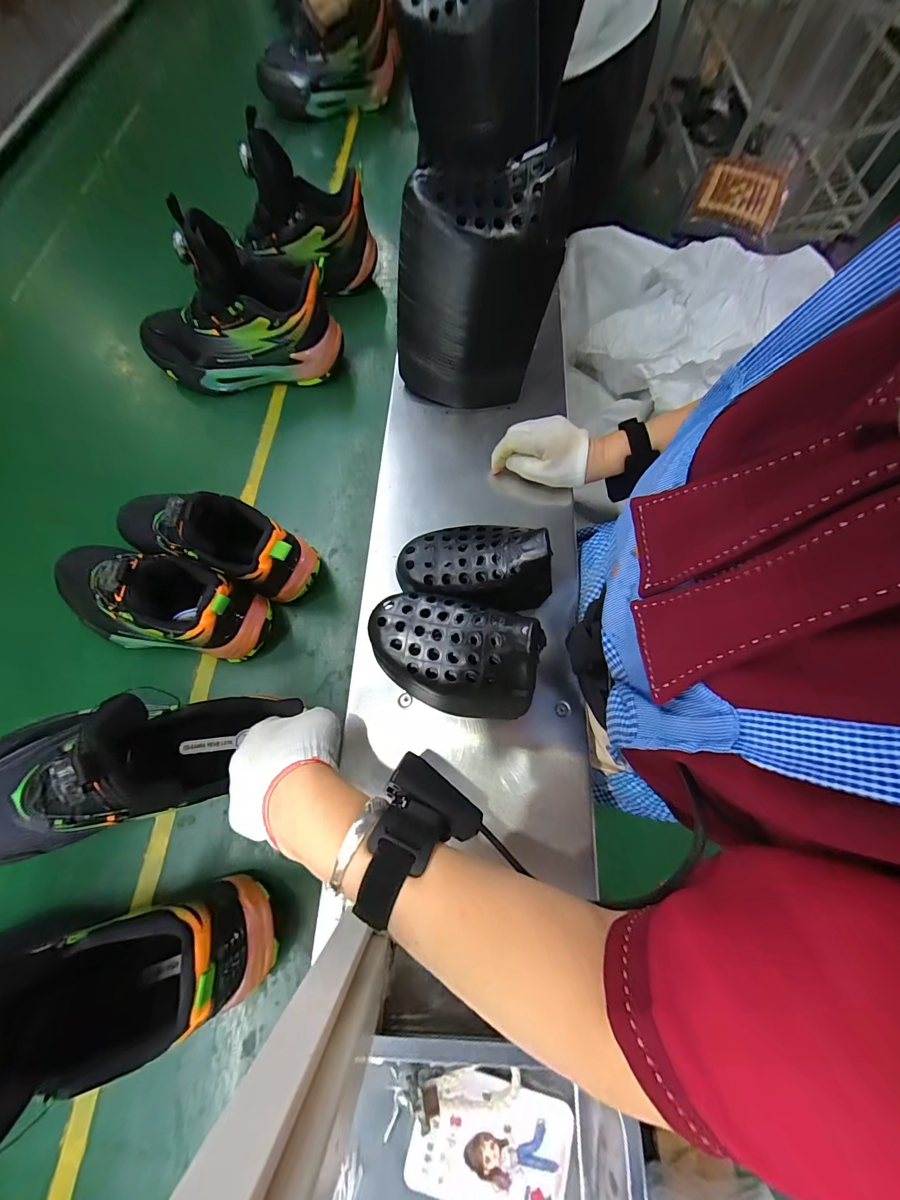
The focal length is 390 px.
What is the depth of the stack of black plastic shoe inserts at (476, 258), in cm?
44.1
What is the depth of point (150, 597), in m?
0.349
